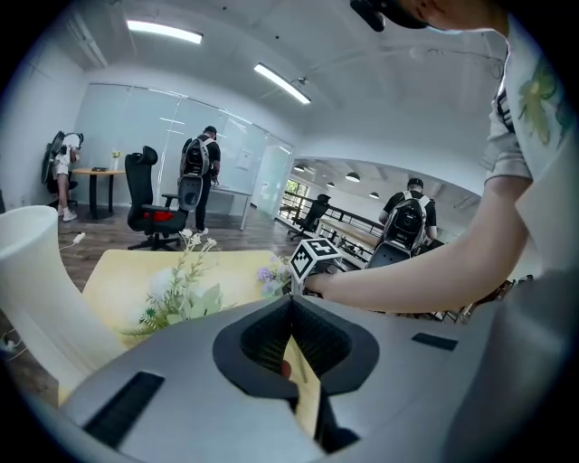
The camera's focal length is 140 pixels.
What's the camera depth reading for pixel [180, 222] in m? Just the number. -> 1.27
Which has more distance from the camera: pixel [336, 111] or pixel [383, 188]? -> pixel [383, 188]
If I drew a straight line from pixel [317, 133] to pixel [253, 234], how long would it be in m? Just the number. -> 3.57
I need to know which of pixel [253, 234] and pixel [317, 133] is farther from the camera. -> pixel [317, 133]
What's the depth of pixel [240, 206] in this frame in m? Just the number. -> 3.76
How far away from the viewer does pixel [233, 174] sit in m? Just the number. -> 3.36
